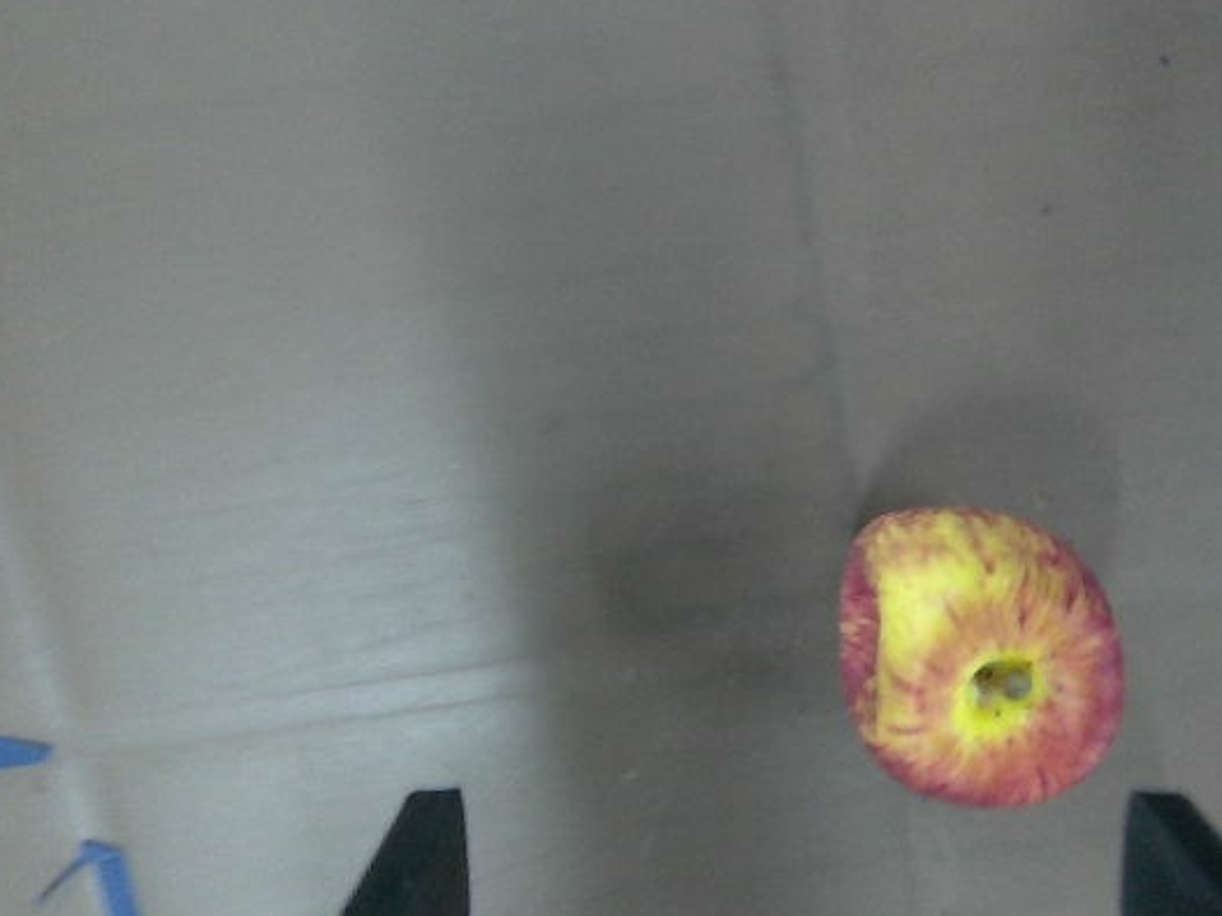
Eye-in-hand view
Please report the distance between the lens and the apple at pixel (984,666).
0.24 metres
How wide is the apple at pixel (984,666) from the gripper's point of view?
0.06 metres
